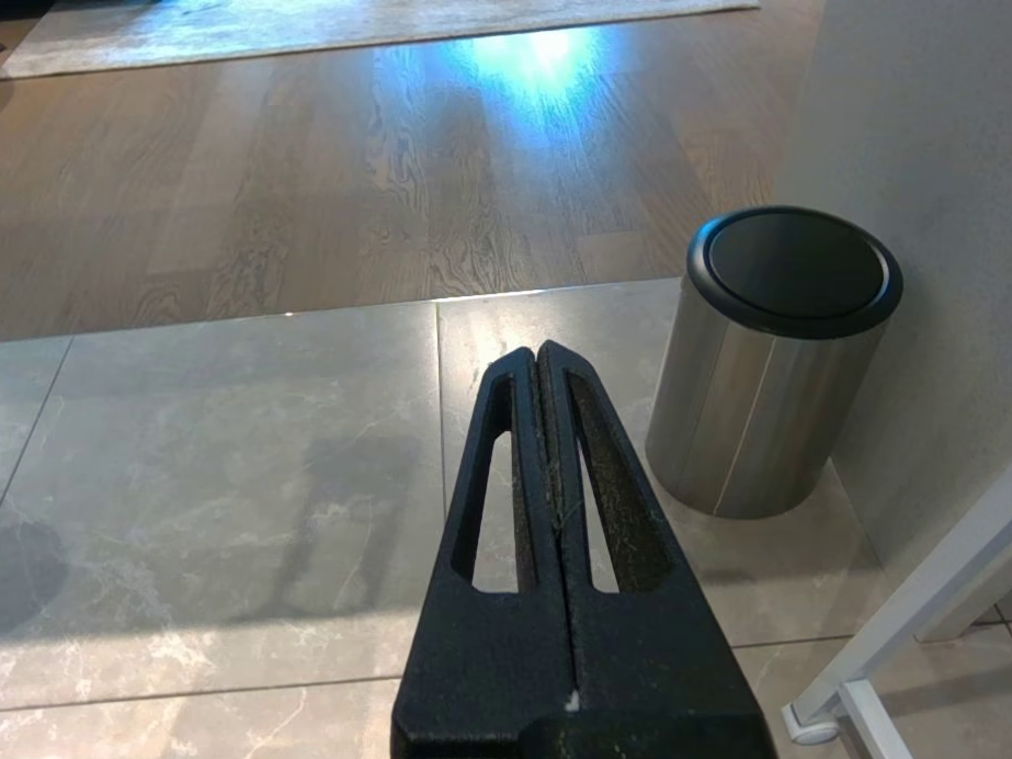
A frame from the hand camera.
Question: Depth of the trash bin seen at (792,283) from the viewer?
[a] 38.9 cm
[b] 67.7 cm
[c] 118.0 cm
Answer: [b]

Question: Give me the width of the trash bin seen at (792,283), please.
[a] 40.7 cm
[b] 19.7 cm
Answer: [b]

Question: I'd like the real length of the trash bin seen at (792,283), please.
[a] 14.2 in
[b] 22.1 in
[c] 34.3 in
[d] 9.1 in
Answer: [a]

